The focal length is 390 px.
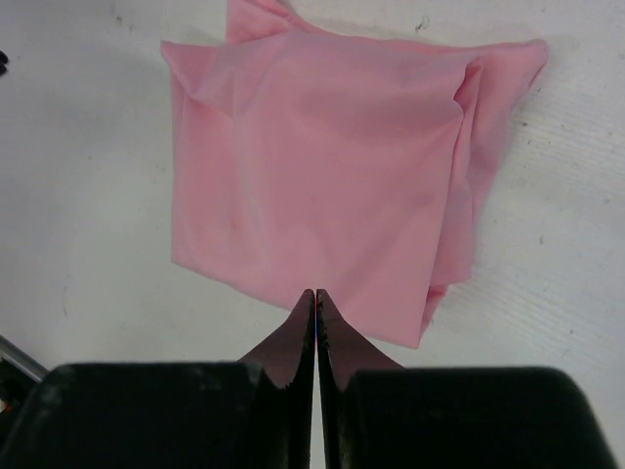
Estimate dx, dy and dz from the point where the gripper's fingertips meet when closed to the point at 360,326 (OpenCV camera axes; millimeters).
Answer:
(28, 38, 101)

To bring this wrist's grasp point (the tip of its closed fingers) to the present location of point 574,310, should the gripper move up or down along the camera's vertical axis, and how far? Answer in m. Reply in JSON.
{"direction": "down", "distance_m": 0.027}

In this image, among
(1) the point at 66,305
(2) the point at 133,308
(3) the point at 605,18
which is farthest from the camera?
(1) the point at 66,305

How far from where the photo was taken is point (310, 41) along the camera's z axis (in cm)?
22.5

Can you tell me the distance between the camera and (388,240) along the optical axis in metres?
0.239

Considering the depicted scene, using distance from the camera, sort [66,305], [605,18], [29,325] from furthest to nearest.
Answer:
[29,325], [66,305], [605,18]

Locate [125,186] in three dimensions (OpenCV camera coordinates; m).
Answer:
(-0.188, -0.053, 0.368)

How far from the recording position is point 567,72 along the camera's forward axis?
215 mm

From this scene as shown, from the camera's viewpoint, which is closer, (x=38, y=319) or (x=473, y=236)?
(x=473, y=236)

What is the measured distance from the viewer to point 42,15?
1.145 feet

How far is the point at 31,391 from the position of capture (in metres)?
0.523

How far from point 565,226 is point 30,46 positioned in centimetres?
48.4

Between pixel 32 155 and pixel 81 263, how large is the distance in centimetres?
12.5

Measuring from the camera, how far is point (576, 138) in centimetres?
22.1

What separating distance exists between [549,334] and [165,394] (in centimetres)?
28.4

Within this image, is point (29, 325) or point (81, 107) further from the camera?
point (29, 325)

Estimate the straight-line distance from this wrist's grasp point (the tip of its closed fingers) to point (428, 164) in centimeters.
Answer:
11.2

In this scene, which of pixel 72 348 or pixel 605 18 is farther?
pixel 72 348

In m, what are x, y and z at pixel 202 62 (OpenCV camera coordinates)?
(-0.083, -0.125, 0.268)

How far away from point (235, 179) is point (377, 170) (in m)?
0.109

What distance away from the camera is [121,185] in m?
0.369

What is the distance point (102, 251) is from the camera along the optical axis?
0.407m

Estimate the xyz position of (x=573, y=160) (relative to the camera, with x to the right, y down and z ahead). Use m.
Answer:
(0.150, -0.047, 0.225)

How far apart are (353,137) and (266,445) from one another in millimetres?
208

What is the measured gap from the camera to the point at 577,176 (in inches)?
8.91

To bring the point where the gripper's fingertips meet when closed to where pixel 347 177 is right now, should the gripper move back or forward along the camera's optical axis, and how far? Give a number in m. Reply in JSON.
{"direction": "forward", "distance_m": 0.090}

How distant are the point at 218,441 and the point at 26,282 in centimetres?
57.4
